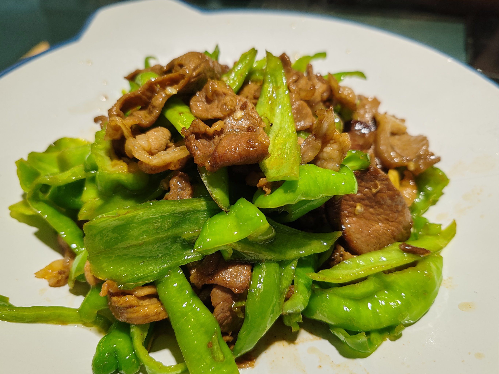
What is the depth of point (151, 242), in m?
0.147
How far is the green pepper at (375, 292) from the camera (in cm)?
15.5
